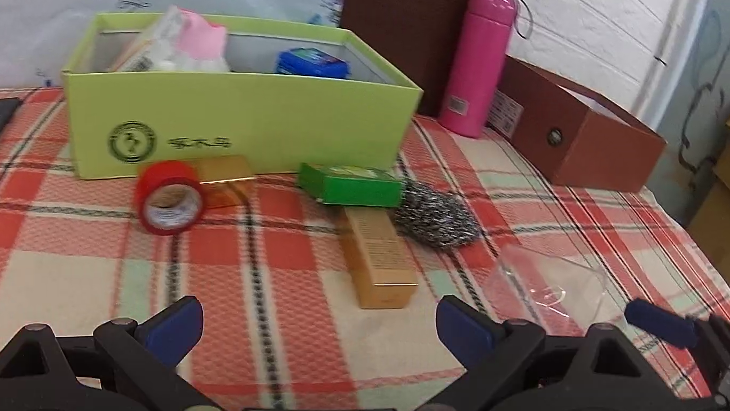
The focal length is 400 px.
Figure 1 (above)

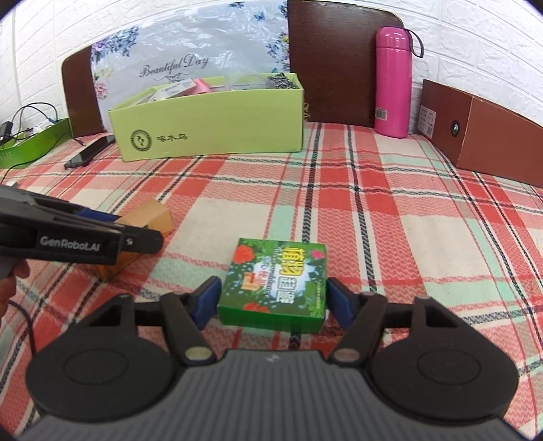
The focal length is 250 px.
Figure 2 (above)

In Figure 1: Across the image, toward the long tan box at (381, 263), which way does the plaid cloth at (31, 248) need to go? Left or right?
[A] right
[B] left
[A]
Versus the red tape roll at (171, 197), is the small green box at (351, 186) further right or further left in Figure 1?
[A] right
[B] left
[A]
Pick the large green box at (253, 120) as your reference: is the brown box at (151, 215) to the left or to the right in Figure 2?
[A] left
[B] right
[A]
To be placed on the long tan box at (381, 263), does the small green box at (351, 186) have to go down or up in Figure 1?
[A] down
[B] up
[A]
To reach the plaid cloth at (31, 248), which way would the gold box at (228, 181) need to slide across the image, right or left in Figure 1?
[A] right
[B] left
[B]
